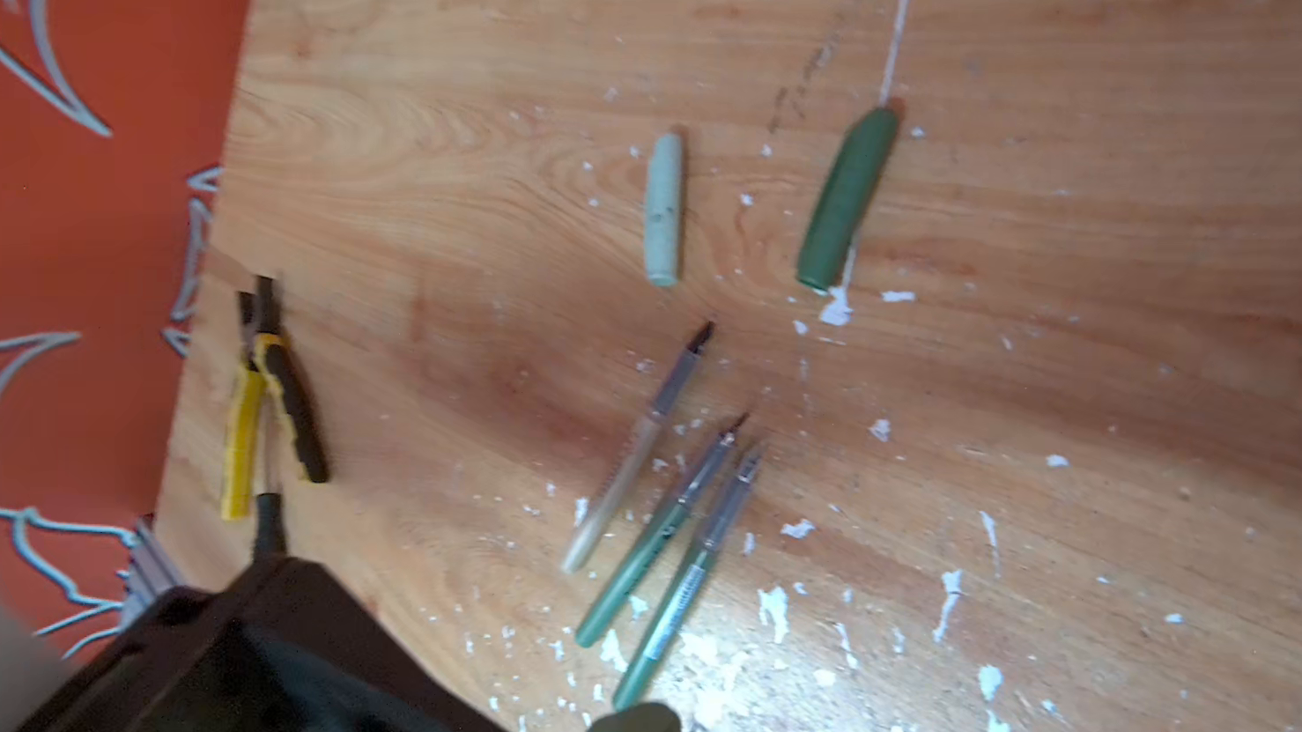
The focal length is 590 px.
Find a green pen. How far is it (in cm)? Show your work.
Pixel: (682, 496)
Edges: (576, 644), (742, 414)
Size in pixels = sqrt((742 - 576)**2 + (644 - 414)**2) = 284 px
Real size ~ 12.0 cm
Depth = focal length * real size / size in pixels = 590 * 12.0 / 284 = 24.9 cm
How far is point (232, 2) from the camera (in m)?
0.532
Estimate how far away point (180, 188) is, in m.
0.543
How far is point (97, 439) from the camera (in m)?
0.555
